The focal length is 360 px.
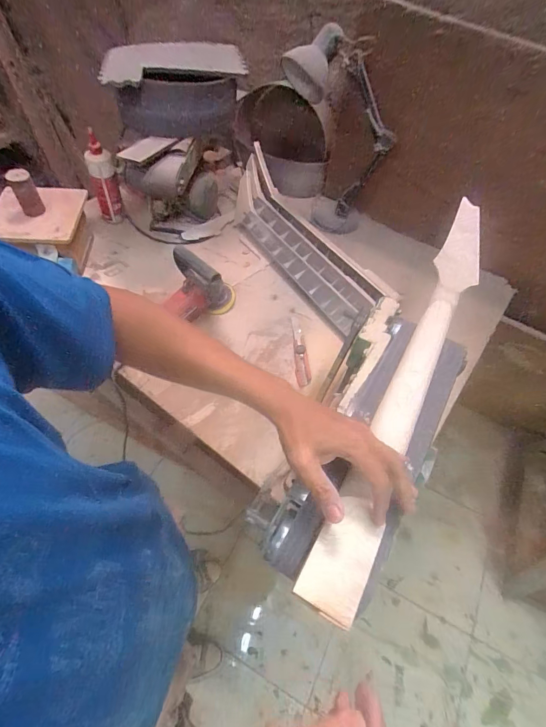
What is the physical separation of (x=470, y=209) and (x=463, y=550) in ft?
3.864

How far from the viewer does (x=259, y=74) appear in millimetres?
1035

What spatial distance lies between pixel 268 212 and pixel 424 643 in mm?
1411

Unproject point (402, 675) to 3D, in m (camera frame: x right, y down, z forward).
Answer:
(0.390, 0.942, 1.087)

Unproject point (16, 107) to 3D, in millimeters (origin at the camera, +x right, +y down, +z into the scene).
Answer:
(-1099, -1097, 1541)

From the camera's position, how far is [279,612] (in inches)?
44.94

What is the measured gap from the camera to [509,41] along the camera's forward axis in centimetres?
71.8

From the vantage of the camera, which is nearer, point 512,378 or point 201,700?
point 201,700

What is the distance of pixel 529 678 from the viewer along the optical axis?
1.105 m

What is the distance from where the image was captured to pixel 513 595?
121.0 centimetres

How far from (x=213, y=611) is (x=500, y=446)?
128.0cm

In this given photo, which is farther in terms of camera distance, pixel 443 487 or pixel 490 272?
pixel 443 487

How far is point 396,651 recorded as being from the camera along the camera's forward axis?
1121 mm

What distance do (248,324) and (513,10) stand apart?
0.947m

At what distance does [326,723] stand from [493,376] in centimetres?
118.0

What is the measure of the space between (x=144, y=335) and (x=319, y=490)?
0.243 metres

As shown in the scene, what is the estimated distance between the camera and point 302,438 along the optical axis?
1.181 feet

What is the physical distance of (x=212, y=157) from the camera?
47.73 inches

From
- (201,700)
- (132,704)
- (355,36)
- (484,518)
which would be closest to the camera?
(132,704)

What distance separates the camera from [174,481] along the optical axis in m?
1.290

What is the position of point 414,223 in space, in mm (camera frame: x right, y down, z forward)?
(430, -427, 1122)

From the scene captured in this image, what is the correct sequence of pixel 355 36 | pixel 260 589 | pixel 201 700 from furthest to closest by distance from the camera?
pixel 260 589
pixel 201 700
pixel 355 36

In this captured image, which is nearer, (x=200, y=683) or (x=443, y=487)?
(x=200, y=683)
